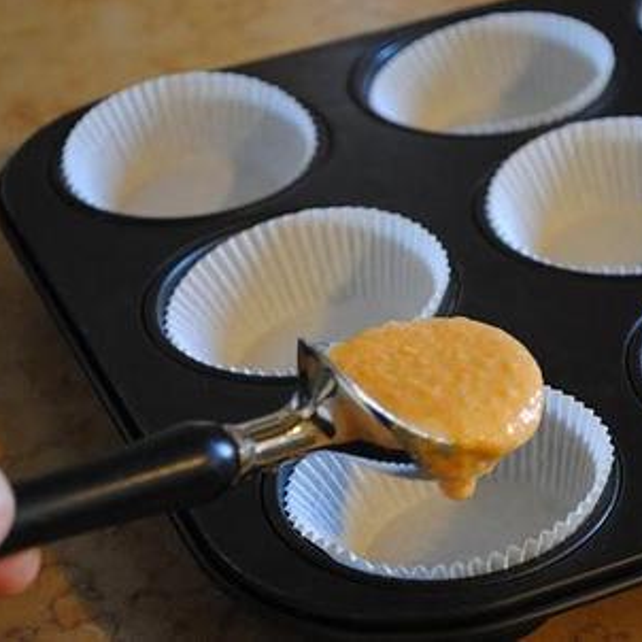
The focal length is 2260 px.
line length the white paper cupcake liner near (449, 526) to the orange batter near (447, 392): 8.5 cm
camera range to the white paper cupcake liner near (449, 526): 55.6 cm
